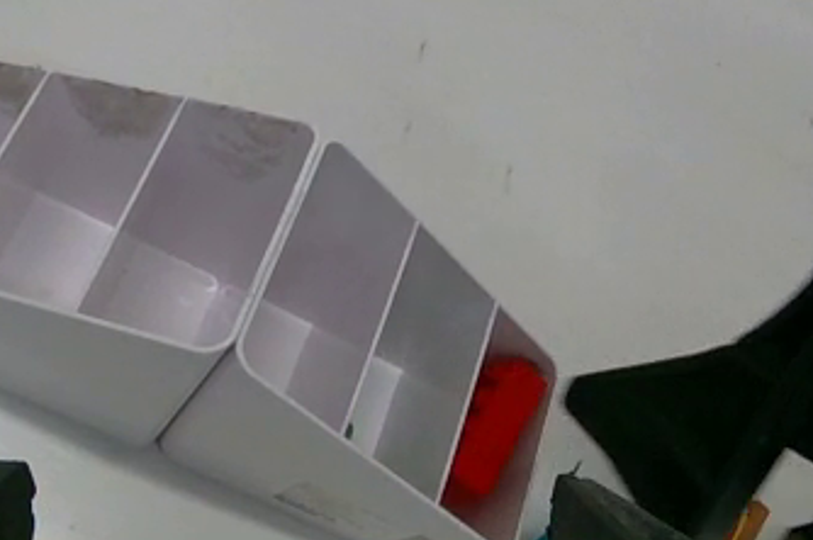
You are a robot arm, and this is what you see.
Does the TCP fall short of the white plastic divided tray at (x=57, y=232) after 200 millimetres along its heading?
yes
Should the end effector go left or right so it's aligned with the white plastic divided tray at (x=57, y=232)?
That's left.
